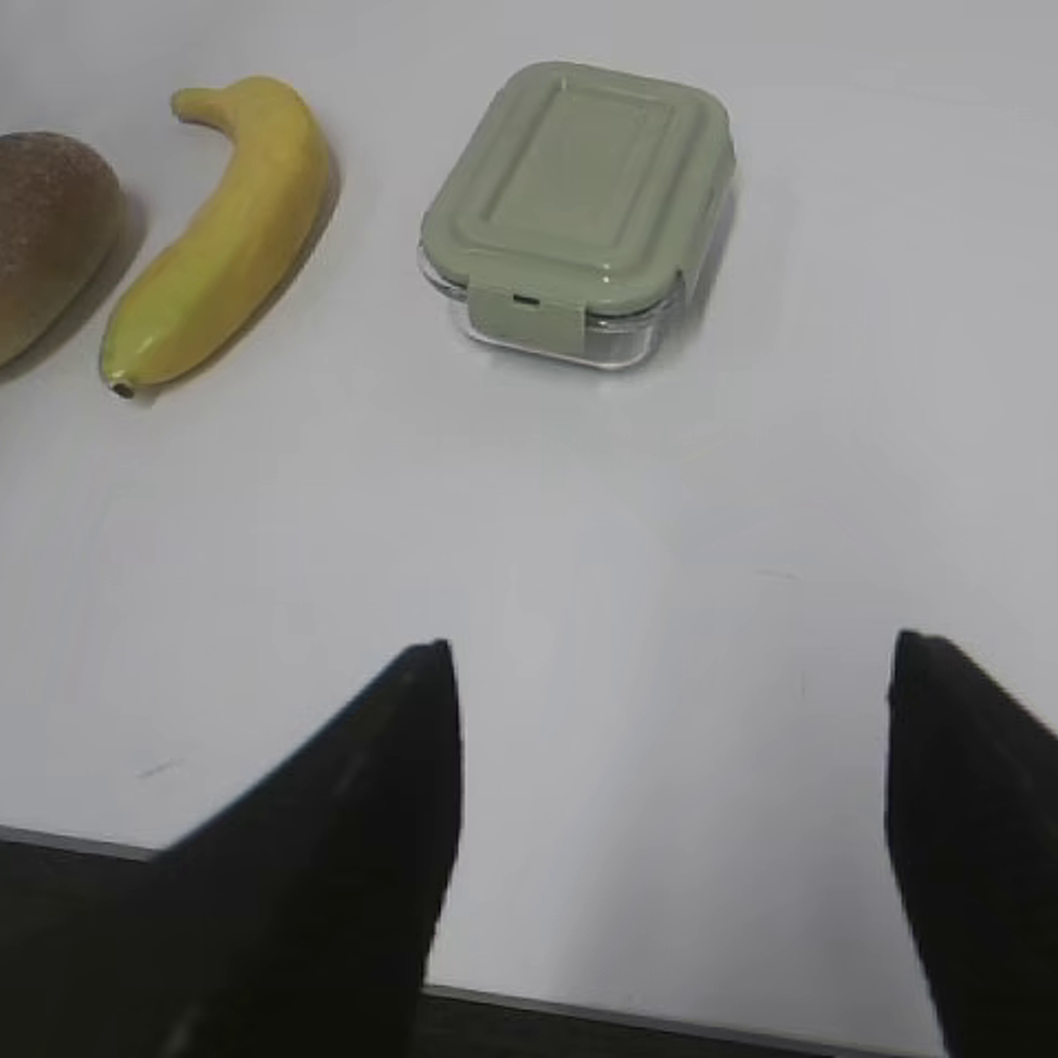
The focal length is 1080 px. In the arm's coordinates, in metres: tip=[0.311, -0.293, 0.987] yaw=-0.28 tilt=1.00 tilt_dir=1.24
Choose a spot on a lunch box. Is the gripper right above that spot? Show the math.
Lunch box: at (574, 188)
Spot straight below the gripper: (606, 1010)
Offset right in the image ≈ -0.019 m
Offset up in the image ≈ 0.291 m
Image right, in the arm's axes = (cos(yaw), sin(yaw)) = (cos(-0.28), sin(-0.28)) = (0.961, -0.276)
Image up, in the arm's axes = (-sin(yaw), cos(yaw)) = (0.276, 0.961)
Move = offset right × image right + offset up × image up = -0.019 × (0.961, -0.276) + 0.291 × (0.276, 0.961) = (0.062, 0.285) m
Goal = tip + move = (0.311, -0.293) + (0.062, 0.285) = (0.373, -0.008) m
Length of the move = √(0.062² + 0.285²) = 0.292 m
Lined up (within 0.02 m)? 0.292 ≥ 0.02, so no
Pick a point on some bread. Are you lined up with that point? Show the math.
Bread: at (31, 232)
Spot straight below the gripper: (606, 1010)
Offset right in the image ≈ -0.224 m
Offset up in the image ≈ 0.268 m
Image right, in the arm's axes = (cos(yaw), sin(yaw)) = (cos(-0.28), sin(-0.28)) = (0.961, -0.276)
Image up, in the arm's axes = (-sin(yaw), cos(yaw)) = (0.276, 0.961)
Move = offset right × image right + offset up × image up = -0.224 × (0.961, -0.276) + 0.268 × (0.276, 0.961) = (-0.141, 0.319) m
Goal = tip + move = (0.311, -0.293) + (-0.141, 0.319) = (0.170, 0.026) m
Length of the move = √((-0.141)² + 0.319²) = 0.349 m
Lined up (within 0.02 m)? 0.349 ≥ 0.02, so no
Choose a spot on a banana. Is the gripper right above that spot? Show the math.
Banana: at (221, 223)
Spot straight below the gripper: (606, 1010)
Offset right in the image ≈ -0.161 m
Offset up in the image ≈ 0.289 m
Image right, in the arm's axes = (cos(yaw), sin(yaw)) = (cos(-0.28), sin(-0.28)) = (0.961, -0.276)
Image up, in the arm's axes = (-sin(yaw), cos(yaw)) = (0.276, 0.961)
Move = offset right × image right + offset up × image up = -0.161 × (0.961, -0.276) + 0.289 × (0.276, 0.961) = (-0.075, 0.322) m
Goal = tip + move = (0.311, -0.293) + (-0.075, 0.322) = (0.236, 0.029) m
Length of the move = √((-0.075)² + 0.322²) = 0.331 m
Lined up (within 0.02 m)? 0.331 ≥ 0.02, so no
